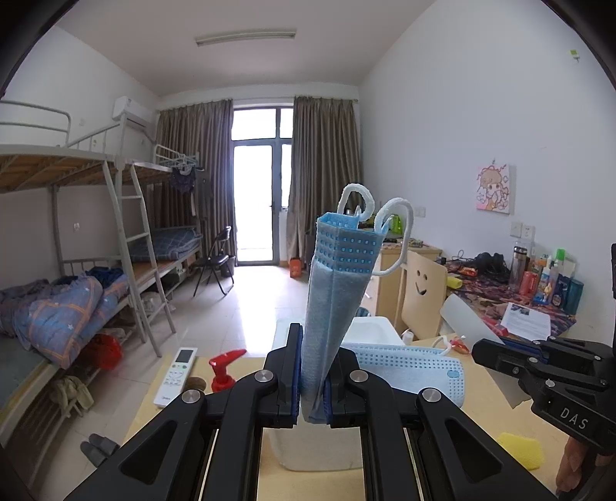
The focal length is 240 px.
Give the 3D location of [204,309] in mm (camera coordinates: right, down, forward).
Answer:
(-1093, 421, 2261)

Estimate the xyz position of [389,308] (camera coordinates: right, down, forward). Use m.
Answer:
(0.618, 0.312, 1.770)

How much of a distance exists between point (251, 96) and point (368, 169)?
7.253 feet

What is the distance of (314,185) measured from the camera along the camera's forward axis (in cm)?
340.0

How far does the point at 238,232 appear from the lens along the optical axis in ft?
11.949

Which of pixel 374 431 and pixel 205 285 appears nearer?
pixel 374 431

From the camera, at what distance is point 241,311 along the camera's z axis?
2283 mm

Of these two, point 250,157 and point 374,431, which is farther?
point 250,157

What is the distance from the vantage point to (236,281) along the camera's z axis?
10.048 ft

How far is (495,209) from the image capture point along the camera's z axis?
3.587ft

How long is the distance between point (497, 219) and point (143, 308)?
2388 mm

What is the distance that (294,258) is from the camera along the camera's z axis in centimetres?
357.2

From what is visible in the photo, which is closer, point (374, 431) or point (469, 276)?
point (374, 431)

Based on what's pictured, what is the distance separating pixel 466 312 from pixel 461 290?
2.999 ft

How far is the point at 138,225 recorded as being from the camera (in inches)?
111.10

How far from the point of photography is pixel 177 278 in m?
2.662

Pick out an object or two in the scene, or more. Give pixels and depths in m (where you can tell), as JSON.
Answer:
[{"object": "red-pump bottle", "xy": [223, 370], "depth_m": 0.201}, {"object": "yellow foam net", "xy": [520, 455]}, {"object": "box", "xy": [370, 328], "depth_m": 0.346}, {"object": "remote", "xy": [175, 376], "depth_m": 0.383}]

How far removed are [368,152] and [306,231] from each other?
151.5 cm
